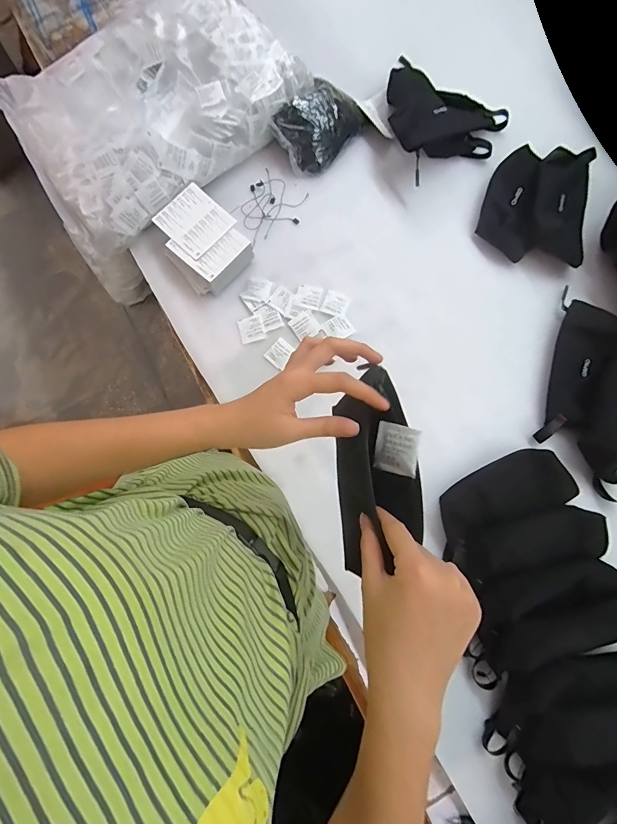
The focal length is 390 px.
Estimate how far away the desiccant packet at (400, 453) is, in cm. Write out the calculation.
Edge pixels: (402, 425), (393, 474)
Real size ≈ 4.3 cm
Size in the image = sqrt((402 - 393)^2 + (474 - 425)^2) = 50 px
Distance from the camera = focal length * real size / size in the image = 390 * 4.3 / 50 = 33.5 cm
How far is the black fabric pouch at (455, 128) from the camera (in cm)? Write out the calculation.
Edge pixels: (391, 69), (505, 128)
Real size ≈ 21.1 cm
Size in the image = sqrt((505 - 391)^2 + (128 - 69)^2) = 128 px
Distance from the camera = focal length * real size / size in the image = 390 * 21.1 / 128 = 64.3 cm
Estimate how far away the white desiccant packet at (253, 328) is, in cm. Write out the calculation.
Edge pixels: (247, 317), (255, 342)
Real size ≈ 4.2 cm
Size in the image = sqrt((255 - 247)^2 + (342 - 317)^2) = 26 px
Distance from the camera = focal length * real size / size in the image = 390 * 4.2 / 26 = 63.0 cm
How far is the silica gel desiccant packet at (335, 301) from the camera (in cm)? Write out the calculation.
Edge pixels: (323, 299), (347, 309)
Real size ≈ 4.1 cm
Size in the image = sqrt((347 - 323)^2 + (309 - 299)^2) = 26 px
Distance from the camera = focal length * real size / size in the image = 390 * 4.1 / 26 = 61.5 cm
